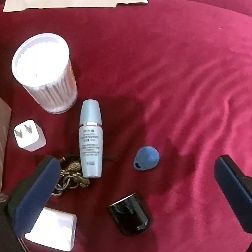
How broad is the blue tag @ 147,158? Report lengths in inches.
1.2
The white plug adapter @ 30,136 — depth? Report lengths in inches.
6.8
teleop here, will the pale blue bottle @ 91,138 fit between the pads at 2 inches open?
yes
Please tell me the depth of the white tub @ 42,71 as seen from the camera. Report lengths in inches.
6.1
